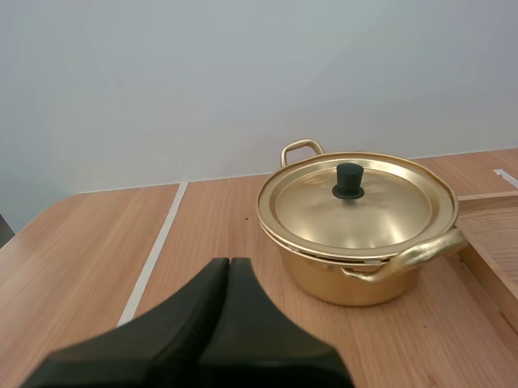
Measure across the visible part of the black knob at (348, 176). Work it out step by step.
Real size: about 3.2 cm
Opposite edges: (348, 162), (348, 199)
Size in the image = 199 - 162 = 37 px
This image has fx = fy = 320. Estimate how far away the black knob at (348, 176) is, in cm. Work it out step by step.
Depth = focal length * real size / size in the image = 320 * 3.2 / 37 = 27.7 cm
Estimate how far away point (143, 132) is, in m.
0.467
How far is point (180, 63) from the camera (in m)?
0.414
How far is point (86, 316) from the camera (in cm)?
29.4
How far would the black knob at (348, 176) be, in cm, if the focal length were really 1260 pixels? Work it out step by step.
Depth = focal length * real size / size in the image = 1260 * 3.2 / 37 = 109.0 cm
